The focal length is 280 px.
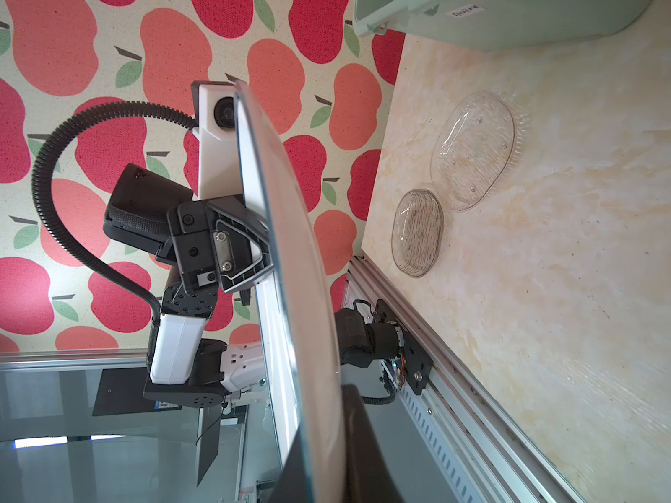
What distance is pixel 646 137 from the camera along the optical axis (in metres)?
0.229

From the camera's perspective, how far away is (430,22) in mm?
291

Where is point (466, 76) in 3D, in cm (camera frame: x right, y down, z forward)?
(20.2, -25.3, 42.3)

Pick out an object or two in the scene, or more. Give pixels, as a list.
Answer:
- small white label (464,11)

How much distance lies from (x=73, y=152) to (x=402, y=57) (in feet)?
2.376

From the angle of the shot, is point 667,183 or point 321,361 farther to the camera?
point 667,183

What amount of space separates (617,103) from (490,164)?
135mm

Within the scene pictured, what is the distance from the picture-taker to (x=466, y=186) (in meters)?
0.413

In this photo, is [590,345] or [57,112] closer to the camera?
[590,345]

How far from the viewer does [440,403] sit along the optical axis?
0.444m

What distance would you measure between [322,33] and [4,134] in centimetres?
66.6

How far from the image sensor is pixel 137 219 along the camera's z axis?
247 mm

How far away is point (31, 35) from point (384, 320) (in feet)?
2.738

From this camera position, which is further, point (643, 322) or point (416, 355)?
point (416, 355)

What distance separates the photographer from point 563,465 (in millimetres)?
282

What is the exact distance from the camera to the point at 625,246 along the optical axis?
0.240 m

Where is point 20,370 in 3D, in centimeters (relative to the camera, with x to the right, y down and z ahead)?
(-74.3, 26.2, 66.8)

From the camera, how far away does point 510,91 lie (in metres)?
0.352
